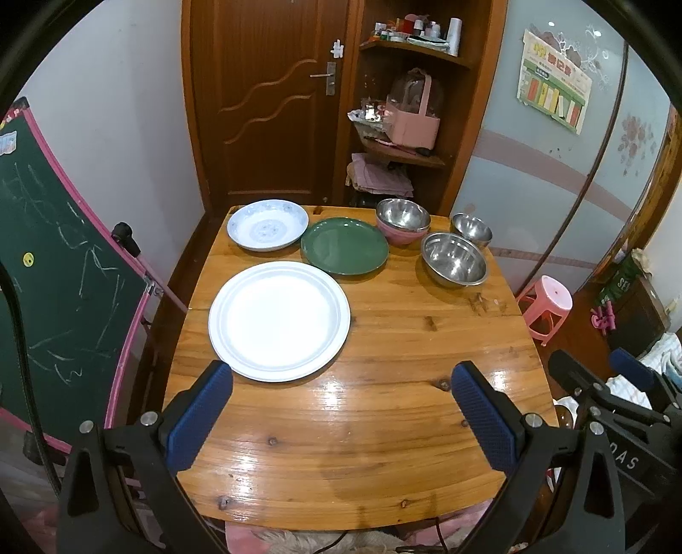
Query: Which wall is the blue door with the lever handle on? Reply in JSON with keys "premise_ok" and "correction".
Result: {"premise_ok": false, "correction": "The door with the lever handle is brown, not blue; it's at the back of the room, behind the table."}
Query: Measure the straight-line distance from the small steel bowl at pixel 471,229 to the wooden table at pixel 383,416. Measure in centimeters. Number only.
Result: 48.6
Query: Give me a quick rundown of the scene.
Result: A wooden table with plates and metal bowls grouped toward its far end, and the near part left clear. Behind it are a door, a corner shelf with assorted items and frosted sliding panels, with a chalkboard off to the left. Two dark grippers reach in from the bottom of the view.
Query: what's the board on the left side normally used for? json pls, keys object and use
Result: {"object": "chalkboard", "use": "writing and drawing with chalk"}
Query: Depth reading at the large white plate at pixel 279,320 (centimeters)? Number only.
Result: 42.1
